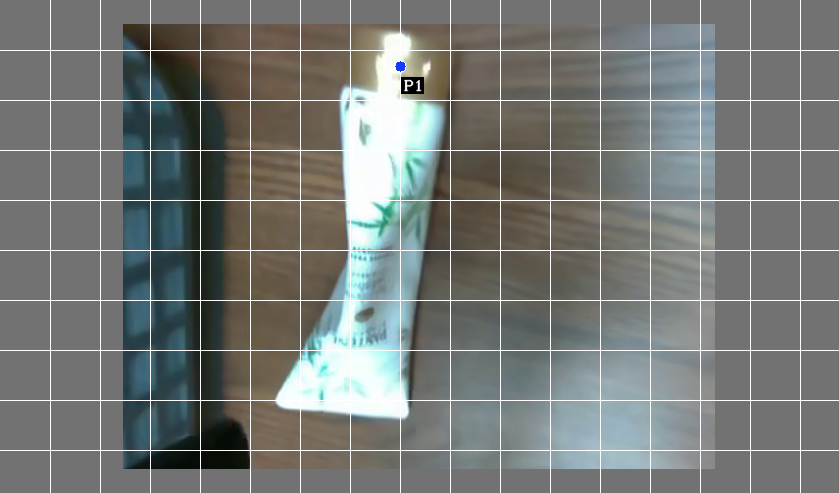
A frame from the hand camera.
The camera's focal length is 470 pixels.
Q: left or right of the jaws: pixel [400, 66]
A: Left.
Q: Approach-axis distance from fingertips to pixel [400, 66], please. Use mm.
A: 143 millimeters.
